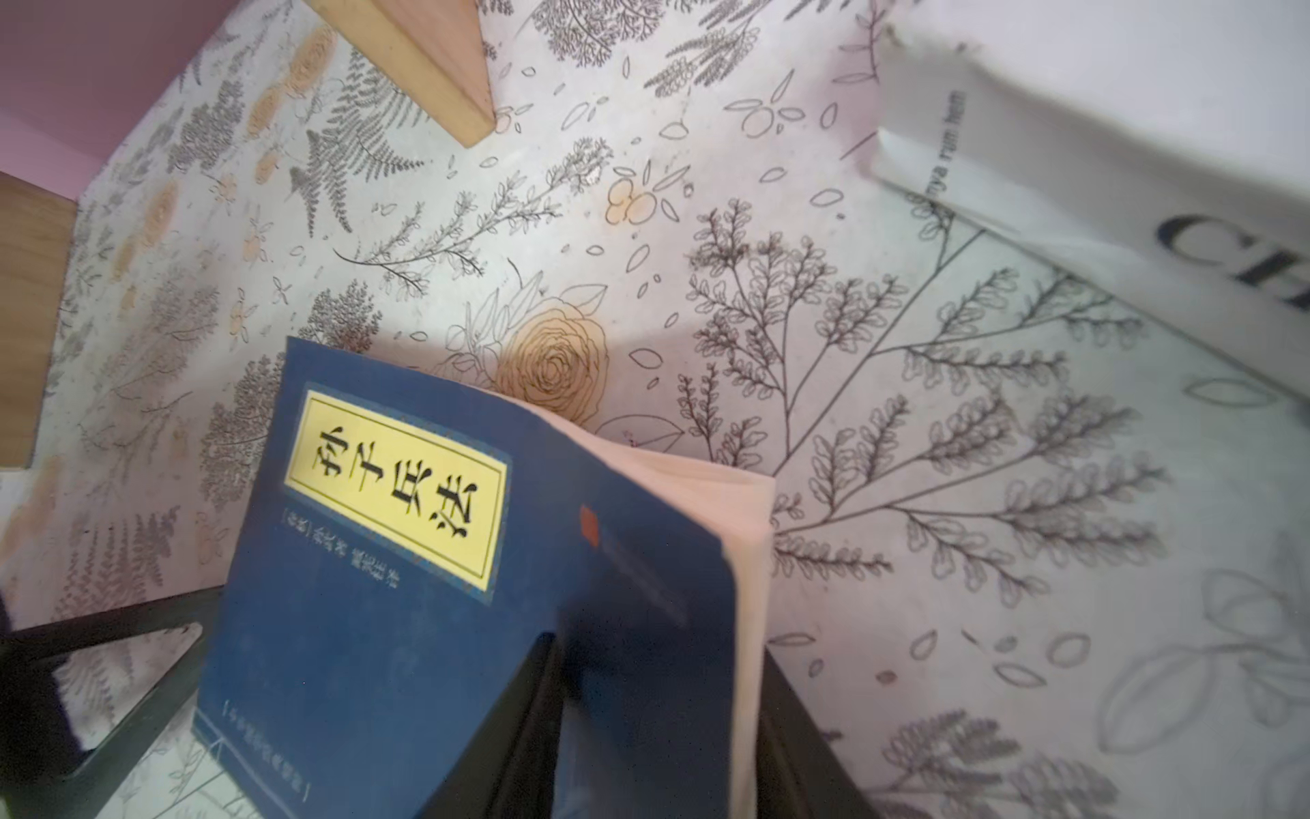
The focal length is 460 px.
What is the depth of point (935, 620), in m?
0.085
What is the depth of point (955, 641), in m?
0.083
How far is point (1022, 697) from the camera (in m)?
0.078
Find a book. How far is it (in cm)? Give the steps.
Pixel: (1016, 134)
Edges: (1060, 264), (1163, 64)
Apparent size = sqrt((1163 - 1060)^2 + (264 - 64)^2) = 225 px
Physical size: about 3.3 cm
Distance = focal length * physical size / apparent size = 460 * 3.3 / 225 = 6.7 cm
